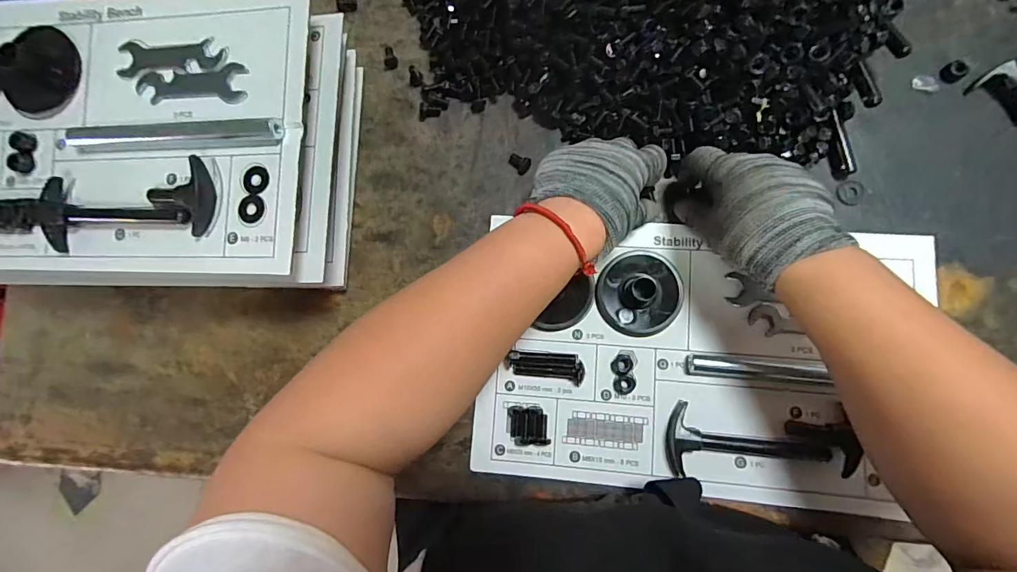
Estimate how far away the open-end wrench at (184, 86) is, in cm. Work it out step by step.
Opposite edges: (136, 92), (244, 90)
True span parallel to the image plane ≈ 8.5 cm
Span in the image = √((244 - 136)² + (92 - 90)²) = 108 px
Focal length ≈ 440 px
Distance = focal length · true span / span in the image = 440 · 8.5 / 108 = 34.6 cm
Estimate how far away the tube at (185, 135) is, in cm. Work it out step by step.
Opposite edges: (60, 139), (284, 132)
True span parallel to the image plane ≈ 17.3 cm
Span in the image = √((284 - 60)² + (139 - 132)²) = 224 px
Distance = focal length · true span / span in the image = 440 · 17.3 / 224 = 34.0 cm
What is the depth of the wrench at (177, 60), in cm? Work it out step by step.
Opposite edges: (119, 52), (224, 48)
True span parallel to the image plane ≈ 8.3 cm
Span in the image = √((224 - 119)² + (52 - 48)²) = 105 px
Distance = focal length · true span / span in the image = 440 · 8.3 / 105 = 34.8 cm
